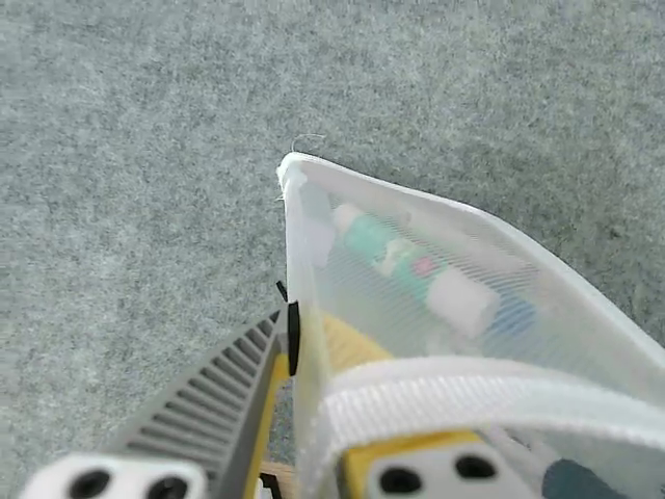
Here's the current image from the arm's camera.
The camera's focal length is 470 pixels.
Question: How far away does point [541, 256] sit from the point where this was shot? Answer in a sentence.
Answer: Point [541, 256] lies at roughly 27.2 centimeters from the camera.

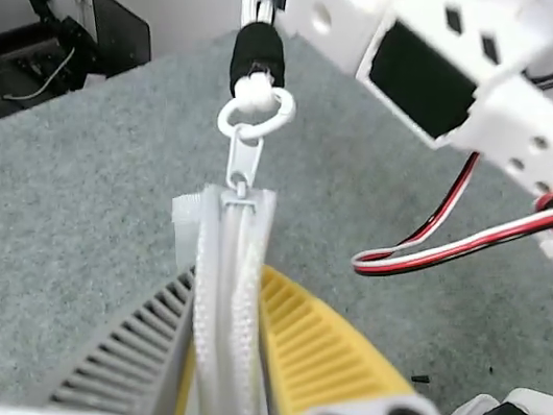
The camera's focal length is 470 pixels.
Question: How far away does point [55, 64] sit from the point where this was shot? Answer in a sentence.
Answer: Point [55, 64] lies at roughly 159.1 centimeters from the camera.

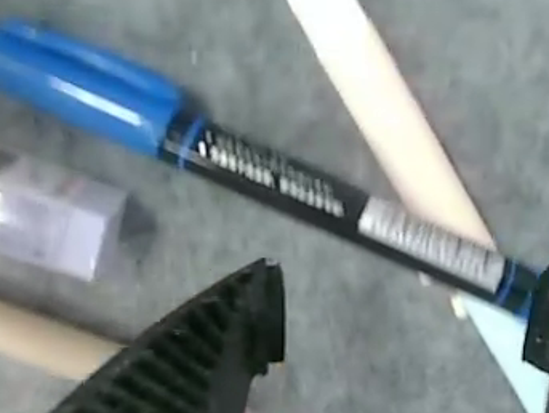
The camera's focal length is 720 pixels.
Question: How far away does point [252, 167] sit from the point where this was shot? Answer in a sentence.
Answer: Point [252, 167] lies at roughly 14.3 centimeters from the camera.

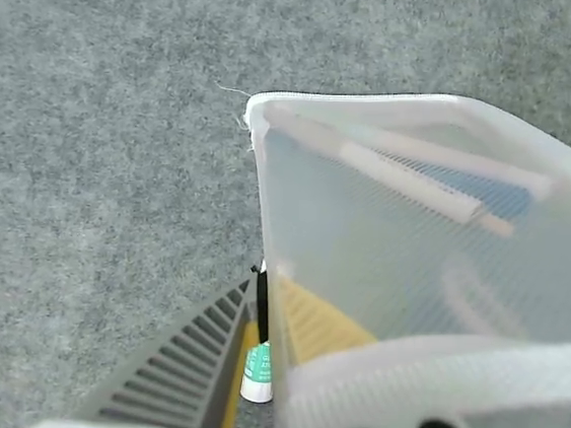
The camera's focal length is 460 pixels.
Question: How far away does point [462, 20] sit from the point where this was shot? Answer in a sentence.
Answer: Point [462, 20] lies at roughly 24.0 centimeters from the camera.

